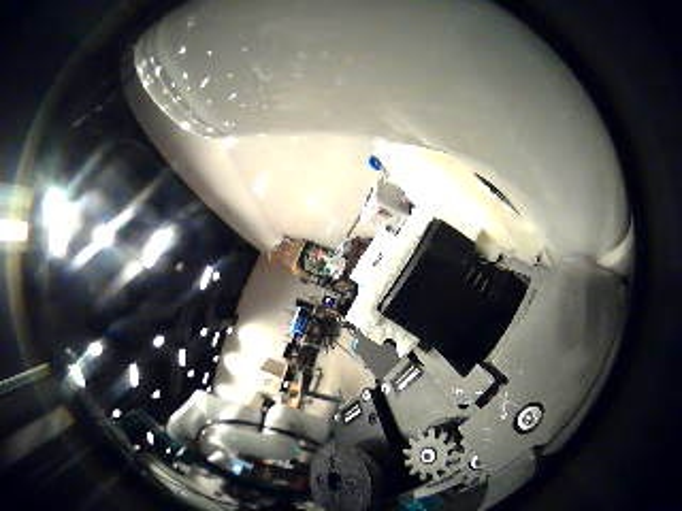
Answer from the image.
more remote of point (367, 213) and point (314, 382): Point (314, 382).
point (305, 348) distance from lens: 15 ft.
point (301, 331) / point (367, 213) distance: 15 ft.
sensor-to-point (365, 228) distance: 5 ft.
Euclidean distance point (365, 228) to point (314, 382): 13 ft.
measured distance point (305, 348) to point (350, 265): 14 ft.
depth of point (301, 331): 14 ft.
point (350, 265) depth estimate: 5 ft.
